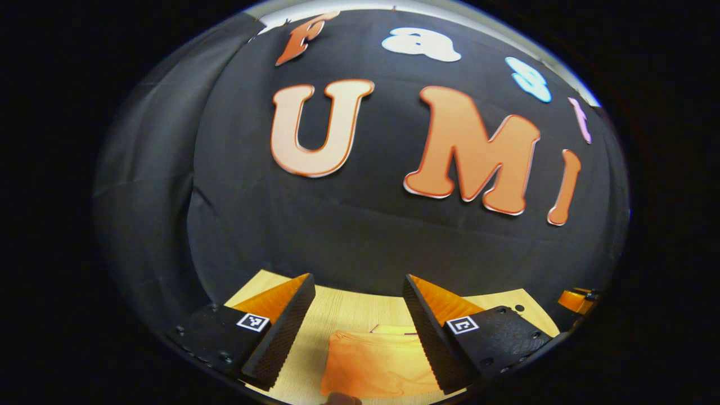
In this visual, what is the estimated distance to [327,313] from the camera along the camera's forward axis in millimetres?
444

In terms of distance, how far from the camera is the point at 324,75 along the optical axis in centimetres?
35.5

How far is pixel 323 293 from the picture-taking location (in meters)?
0.536

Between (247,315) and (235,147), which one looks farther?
(235,147)

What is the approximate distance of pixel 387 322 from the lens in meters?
0.425

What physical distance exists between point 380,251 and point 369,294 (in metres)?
0.218

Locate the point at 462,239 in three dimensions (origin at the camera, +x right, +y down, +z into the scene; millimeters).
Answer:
(262, 98, 398)

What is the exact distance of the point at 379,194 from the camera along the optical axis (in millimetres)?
408

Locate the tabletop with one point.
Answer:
(349, 312)

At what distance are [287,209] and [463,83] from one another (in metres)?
0.611

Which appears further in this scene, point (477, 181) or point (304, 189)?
point (304, 189)

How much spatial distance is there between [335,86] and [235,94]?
1.281ft

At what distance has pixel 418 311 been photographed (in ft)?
0.317

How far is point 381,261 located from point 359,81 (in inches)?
21.00

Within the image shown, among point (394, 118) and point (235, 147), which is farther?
point (235, 147)

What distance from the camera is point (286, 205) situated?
469 millimetres

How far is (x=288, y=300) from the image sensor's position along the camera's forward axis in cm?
9.7

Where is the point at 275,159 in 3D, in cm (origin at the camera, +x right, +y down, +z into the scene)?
(-22.5, -14.1, 43.3)
